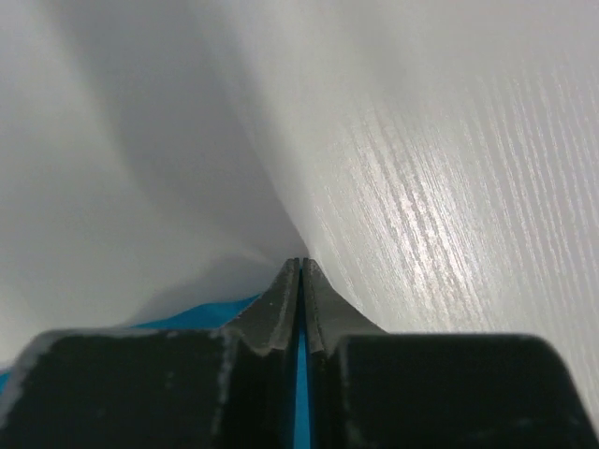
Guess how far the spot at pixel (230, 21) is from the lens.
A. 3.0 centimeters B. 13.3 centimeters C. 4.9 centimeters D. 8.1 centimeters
B
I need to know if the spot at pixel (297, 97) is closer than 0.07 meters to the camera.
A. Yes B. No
B
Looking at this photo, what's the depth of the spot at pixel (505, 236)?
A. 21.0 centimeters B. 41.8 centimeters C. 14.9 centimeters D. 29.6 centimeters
C
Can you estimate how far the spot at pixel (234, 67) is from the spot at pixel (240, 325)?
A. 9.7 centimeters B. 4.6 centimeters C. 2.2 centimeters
A
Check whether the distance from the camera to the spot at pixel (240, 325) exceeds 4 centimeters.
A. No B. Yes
B
